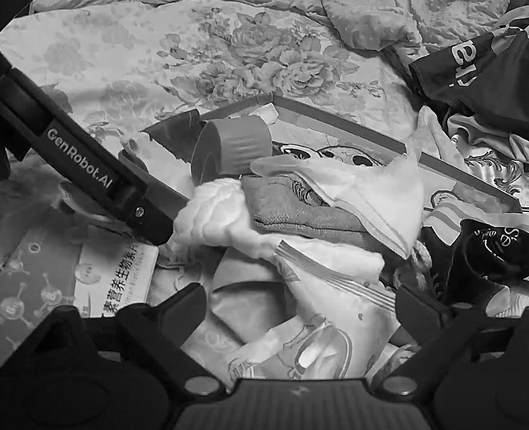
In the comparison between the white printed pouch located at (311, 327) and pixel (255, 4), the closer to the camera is the white printed pouch located at (311, 327).
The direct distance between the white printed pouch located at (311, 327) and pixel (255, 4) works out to 70 cm.
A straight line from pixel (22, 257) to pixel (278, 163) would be 16 cm long.
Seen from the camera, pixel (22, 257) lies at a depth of 14 cm.
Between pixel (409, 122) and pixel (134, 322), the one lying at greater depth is pixel (409, 122).
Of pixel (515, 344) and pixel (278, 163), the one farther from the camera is pixel (278, 163).
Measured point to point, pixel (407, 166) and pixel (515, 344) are 17 cm apart.
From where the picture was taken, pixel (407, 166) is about 21 cm away.
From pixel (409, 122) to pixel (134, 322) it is 54 cm.
